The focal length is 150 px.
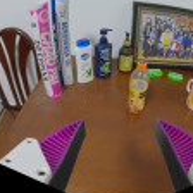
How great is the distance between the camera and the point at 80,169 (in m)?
0.418

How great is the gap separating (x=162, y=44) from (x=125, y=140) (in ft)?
1.804

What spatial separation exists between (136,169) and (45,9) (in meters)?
0.573

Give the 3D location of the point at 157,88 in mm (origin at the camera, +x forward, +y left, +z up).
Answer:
(668, -285, 30)

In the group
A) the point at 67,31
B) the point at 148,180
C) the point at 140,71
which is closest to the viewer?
the point at 148,180

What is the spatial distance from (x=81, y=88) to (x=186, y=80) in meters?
0.548

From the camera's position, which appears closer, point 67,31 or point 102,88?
point 67,31

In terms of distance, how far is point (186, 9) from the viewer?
0.567 meters

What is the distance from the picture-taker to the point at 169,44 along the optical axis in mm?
708

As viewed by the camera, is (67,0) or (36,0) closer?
(67,0)

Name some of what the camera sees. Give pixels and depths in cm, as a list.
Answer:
- brown wooden table [118,157]: 44.2 cm
- pink box [45,49]: 48.8 cm
- dark bottle [104,54]: 64.4 cm
- tall carton [61,38]: 54.4 cm
- wooden chair [14,62]: 85.8 cm
- orange-yellow bottle [138,90]: 48.7 cm

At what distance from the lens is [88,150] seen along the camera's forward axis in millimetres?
466

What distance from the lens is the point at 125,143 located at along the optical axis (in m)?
0.478

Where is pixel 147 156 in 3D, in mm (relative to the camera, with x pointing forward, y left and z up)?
(434, -150, -196)

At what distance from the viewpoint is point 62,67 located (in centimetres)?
63.7

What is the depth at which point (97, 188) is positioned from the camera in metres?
0.368

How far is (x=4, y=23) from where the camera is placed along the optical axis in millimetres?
801

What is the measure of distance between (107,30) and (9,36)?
615mm
